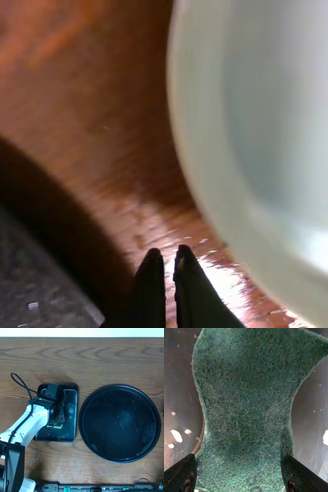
Q1. Give the depth of the green sponge at (247,405) relative to the camera.
1) 14.5 centimetres 2) 8.6 centimetres 3) 5.1 centimetres
A1. 2)

Q2. The gripper should point straight at the green sponge at (247,405). How far must it move in each in-plane direction?
1) right 0.6 centimetres and down 3.7 centimetres 2) right 0.6 centimetres and up 3.7 centimetres
A2. 2)

